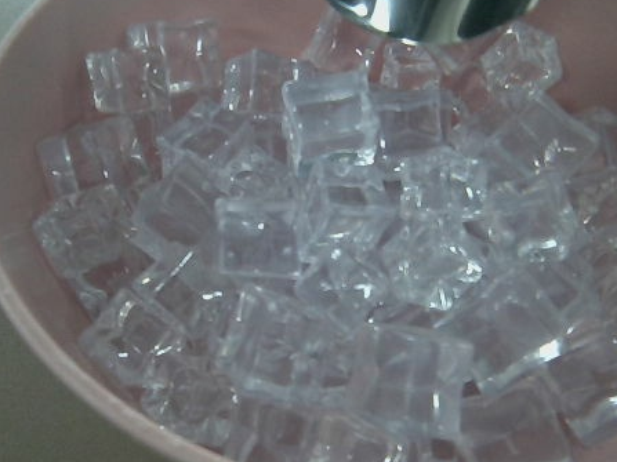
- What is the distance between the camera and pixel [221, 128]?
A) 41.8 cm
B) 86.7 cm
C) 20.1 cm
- C
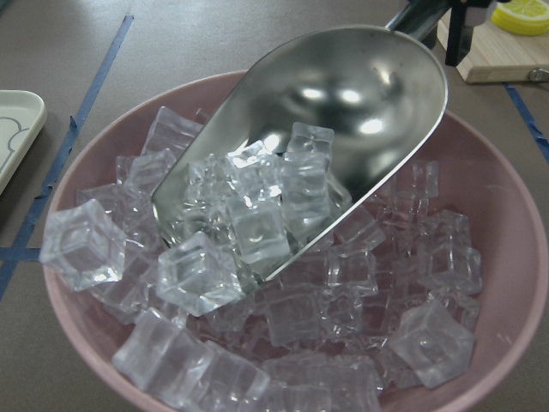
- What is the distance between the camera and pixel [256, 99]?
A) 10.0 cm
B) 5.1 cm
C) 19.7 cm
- C
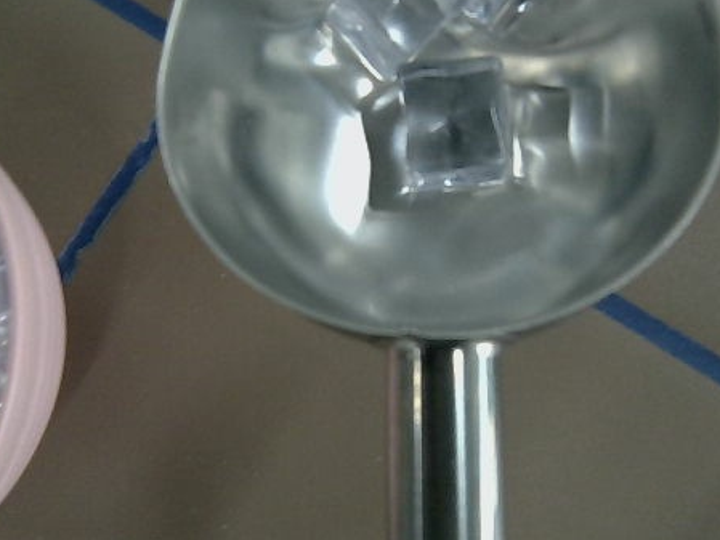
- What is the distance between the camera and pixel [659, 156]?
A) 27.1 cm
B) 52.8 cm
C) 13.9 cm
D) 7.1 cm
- C
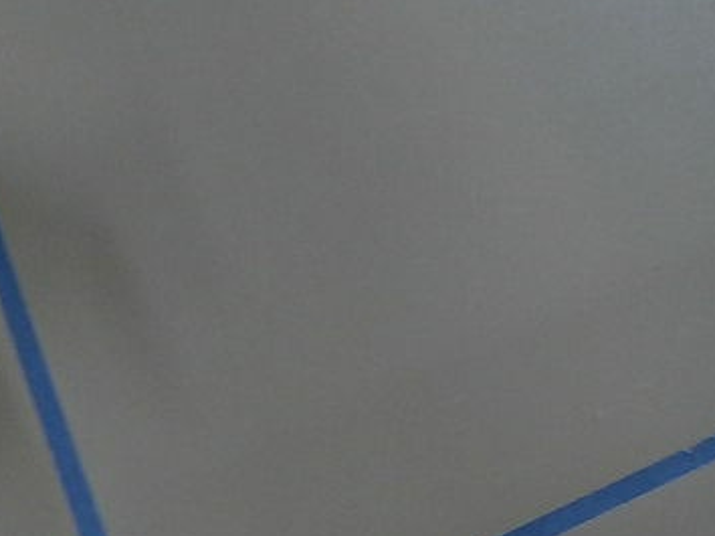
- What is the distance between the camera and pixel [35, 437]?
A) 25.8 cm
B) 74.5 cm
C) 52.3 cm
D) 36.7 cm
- D
